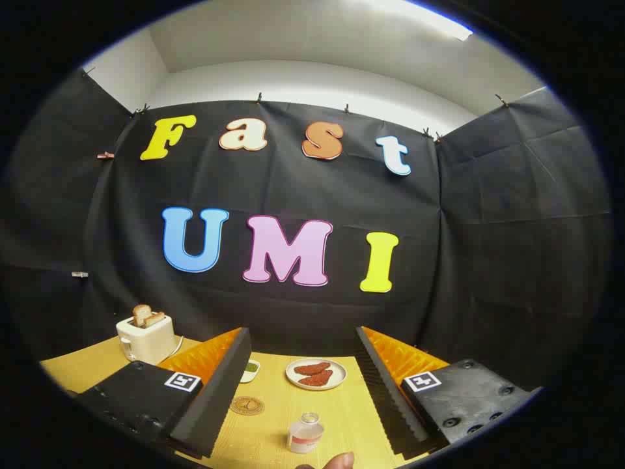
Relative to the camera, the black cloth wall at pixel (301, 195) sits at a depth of 89.4 centimeters.
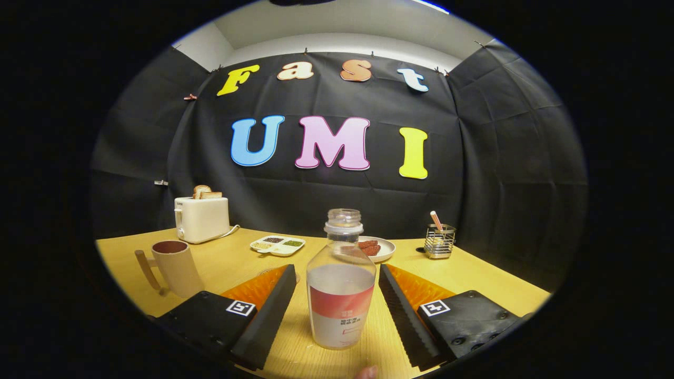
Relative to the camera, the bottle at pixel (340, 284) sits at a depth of 11.4 centimeters.
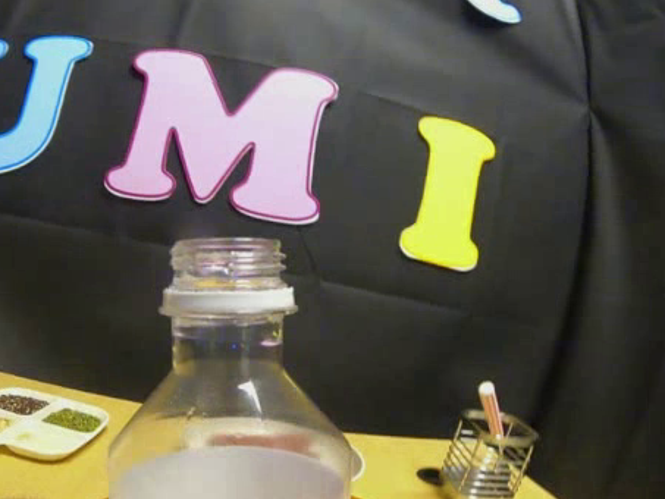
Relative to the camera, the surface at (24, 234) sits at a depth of 65.4 centimeters.
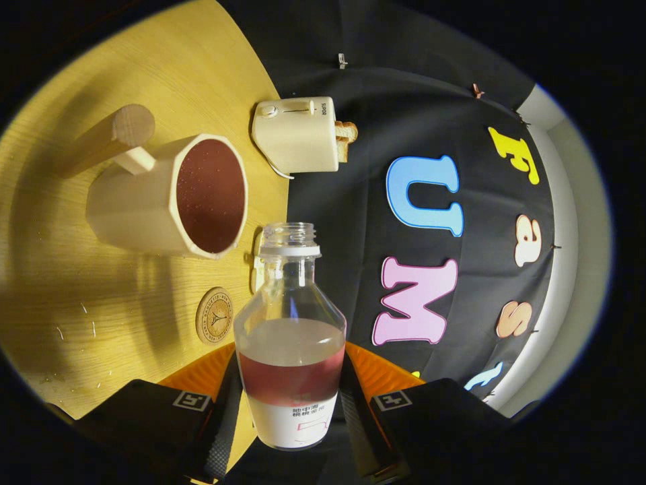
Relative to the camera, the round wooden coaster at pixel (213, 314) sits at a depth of 24.0 centimeters.
